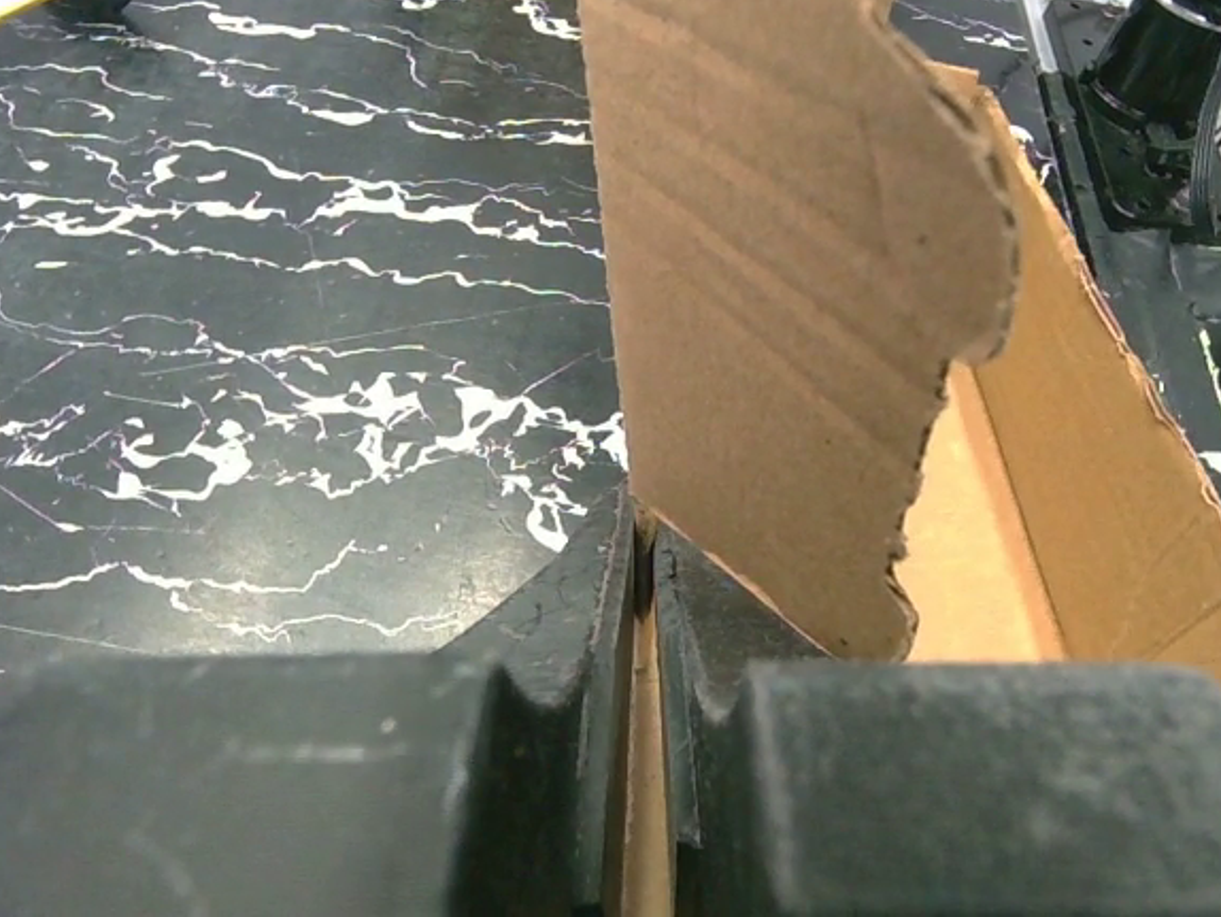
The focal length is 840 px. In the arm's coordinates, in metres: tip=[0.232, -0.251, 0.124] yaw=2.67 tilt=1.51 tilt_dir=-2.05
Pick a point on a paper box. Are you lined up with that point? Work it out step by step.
Paper box: at (832, 224)
Going straight down, the gripper lands at: (644, 518)
Error right in the image: about 0.010 m
Error up in the image: about -0.008 m (measured parallel to the ground, though from here the point appears above the landing spot)
Image right, in the arm's axes = (cos(yaw), sin(yaw)) = (cos(2.67), sin(2.67)) = (-0.891, 0.454)
Image up, in the arm's axes = (-sin(yaw), cos(yaw)) = (-0.454, -0.891)
Move = error right * image right + error up * image up = 0.010 * (-0.891, 0.454) + (-0.008) * (-0.454, -0.891) = (-0.005, 0.012) m
Goal = tip + move = (0.232, -0.251) + (-0.005, 0.012) = (0.227, -0.239) m
Distance to move = sqrt((-0.005)^2 + 0.012^2) = 0.013 m
Lined up (within 0.02 m)? 0.013 < 0.02, so yes
